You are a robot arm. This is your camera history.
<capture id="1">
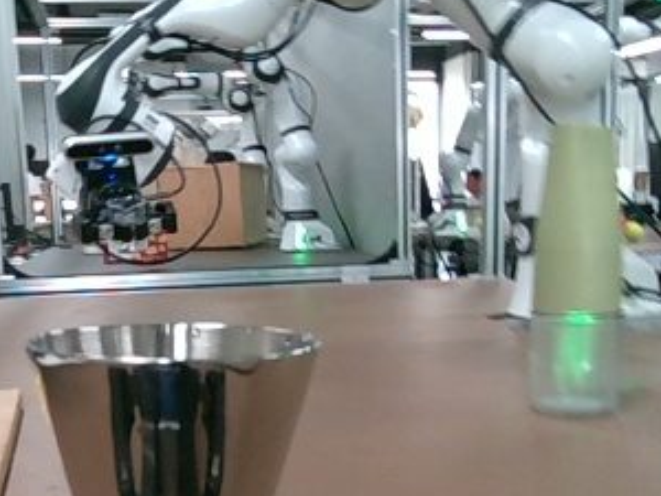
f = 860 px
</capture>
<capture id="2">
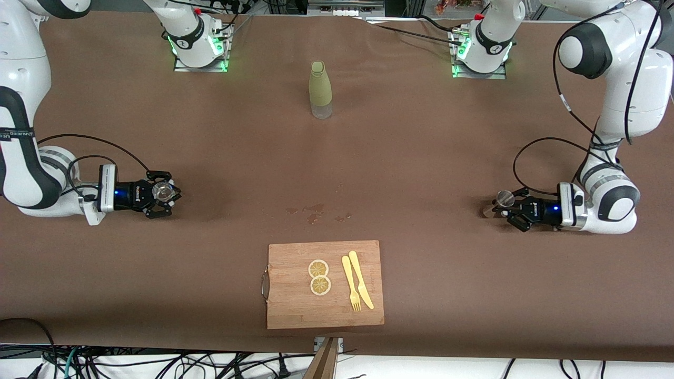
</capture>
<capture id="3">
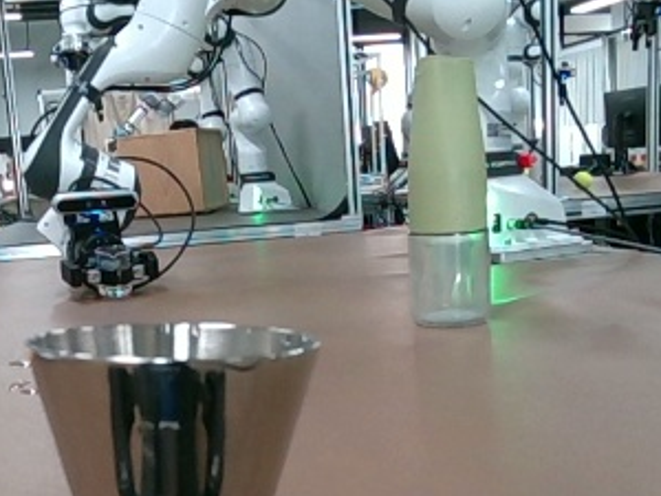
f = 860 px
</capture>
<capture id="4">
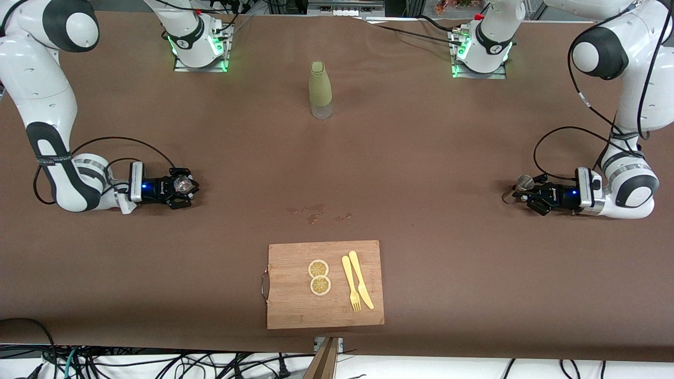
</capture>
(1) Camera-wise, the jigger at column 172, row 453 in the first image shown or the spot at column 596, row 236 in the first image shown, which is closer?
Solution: The jigger at column 172, row 453 in the first image shown
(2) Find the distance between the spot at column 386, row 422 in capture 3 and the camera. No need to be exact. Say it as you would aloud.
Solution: Twenty inches
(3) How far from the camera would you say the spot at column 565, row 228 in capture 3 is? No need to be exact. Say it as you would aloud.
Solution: Fifty-one inches
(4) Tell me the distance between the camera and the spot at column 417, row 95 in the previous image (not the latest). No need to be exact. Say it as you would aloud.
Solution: Thirty-one inches
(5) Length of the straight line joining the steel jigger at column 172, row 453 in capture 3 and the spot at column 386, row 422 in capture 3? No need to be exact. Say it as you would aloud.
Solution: Sixteen inches
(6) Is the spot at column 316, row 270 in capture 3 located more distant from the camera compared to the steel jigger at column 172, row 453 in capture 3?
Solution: Yep
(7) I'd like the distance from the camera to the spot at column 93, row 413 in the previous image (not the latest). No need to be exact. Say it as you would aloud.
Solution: Five inches
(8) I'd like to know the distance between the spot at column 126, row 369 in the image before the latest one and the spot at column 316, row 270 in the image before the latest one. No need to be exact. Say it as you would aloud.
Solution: Forty-six inches
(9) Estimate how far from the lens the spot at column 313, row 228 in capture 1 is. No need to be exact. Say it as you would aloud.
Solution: One hundred twenty-one inches
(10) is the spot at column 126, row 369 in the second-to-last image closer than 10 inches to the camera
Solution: Yep
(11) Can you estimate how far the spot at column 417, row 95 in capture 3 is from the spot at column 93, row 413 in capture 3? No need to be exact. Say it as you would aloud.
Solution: Twenty-eight inches
